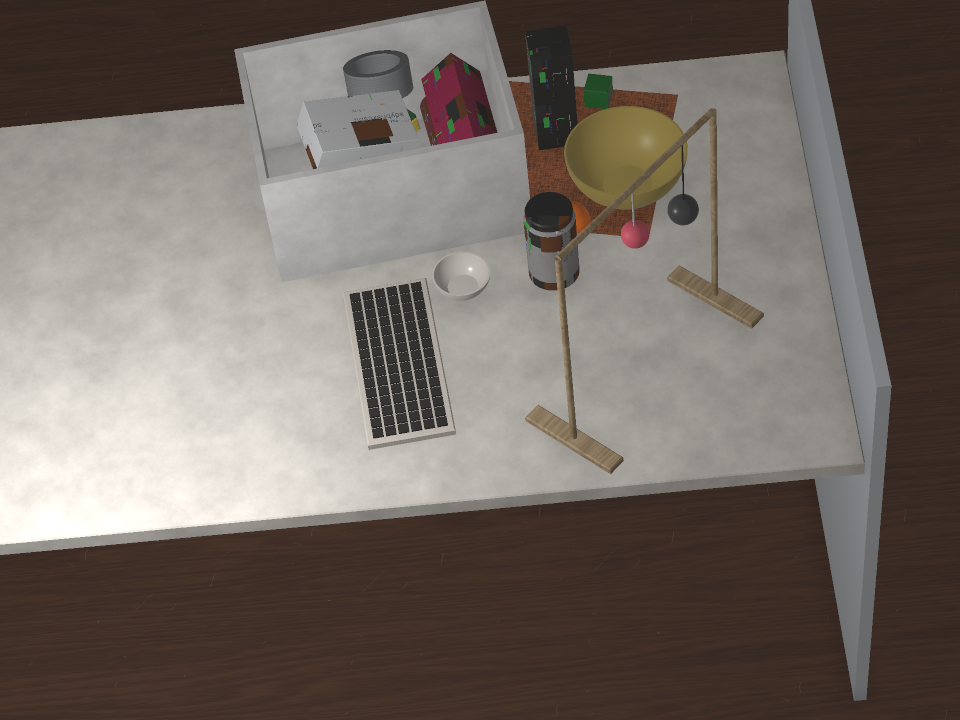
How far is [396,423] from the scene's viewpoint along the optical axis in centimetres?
355.9

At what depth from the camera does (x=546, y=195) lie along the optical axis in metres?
3.636

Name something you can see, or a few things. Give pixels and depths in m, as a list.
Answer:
- ball (683,209): 3.420 m
- box (355,128): 3.633 m

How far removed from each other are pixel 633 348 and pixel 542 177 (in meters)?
0.382

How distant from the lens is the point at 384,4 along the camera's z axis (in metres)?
5.089

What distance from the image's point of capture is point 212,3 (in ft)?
16.845

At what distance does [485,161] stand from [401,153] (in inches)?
5.13

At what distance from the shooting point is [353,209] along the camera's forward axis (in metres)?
3.675

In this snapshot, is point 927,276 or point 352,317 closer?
point 352,317

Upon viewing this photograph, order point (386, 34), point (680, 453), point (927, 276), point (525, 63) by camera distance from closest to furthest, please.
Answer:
point (680, 453)
point (386, 34)
point (927, 276)
point (525, 63)

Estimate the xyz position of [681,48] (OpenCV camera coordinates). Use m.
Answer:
(0.409, -0.633, 4.934)

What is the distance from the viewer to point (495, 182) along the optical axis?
3690 millimetres

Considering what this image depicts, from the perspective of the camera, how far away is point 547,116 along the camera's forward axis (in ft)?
12.606

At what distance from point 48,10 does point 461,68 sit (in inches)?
64.80

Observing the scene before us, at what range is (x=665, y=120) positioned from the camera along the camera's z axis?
3.816 meters

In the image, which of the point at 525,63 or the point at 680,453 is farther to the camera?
the point at 525,63

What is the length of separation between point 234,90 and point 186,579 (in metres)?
1.197

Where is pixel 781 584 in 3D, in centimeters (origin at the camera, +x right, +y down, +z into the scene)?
(51.0, 38.0, 410.6)
